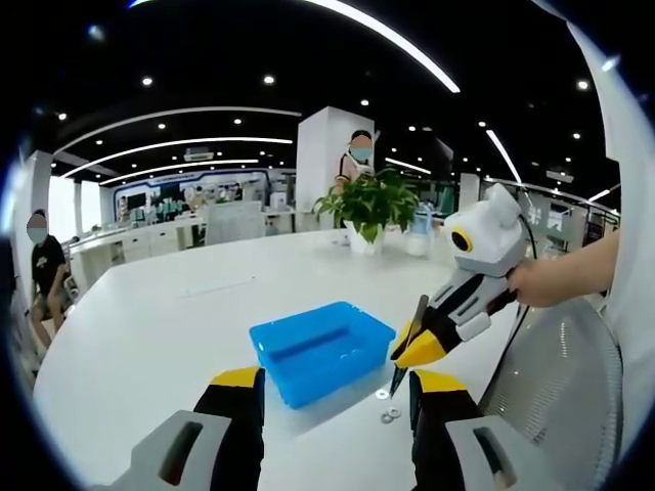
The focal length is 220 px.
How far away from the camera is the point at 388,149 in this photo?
4.165m

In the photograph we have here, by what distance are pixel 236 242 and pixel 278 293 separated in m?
0.646

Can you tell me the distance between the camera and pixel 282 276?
0.604m

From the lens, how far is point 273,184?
4653 millimetres

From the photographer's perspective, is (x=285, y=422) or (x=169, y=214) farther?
(x=169, y=214)

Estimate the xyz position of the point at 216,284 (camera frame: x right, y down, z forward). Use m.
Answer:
(-0.339, 0.051, 0.527)

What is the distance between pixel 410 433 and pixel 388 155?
195.34 inches

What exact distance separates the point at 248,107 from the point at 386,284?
12.648ft

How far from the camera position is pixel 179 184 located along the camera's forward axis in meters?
3.769

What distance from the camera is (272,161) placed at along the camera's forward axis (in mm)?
4600

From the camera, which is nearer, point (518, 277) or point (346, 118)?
point (518, 277)

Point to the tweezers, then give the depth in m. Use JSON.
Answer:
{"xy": [398, 377], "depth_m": 0.199}

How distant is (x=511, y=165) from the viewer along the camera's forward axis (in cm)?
296.4

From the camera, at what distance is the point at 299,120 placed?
3.438 meters

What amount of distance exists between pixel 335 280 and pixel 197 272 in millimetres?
457

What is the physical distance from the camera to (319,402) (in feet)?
0.724

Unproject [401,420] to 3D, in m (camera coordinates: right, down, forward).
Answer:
(0.071, 0.176, 0.192)
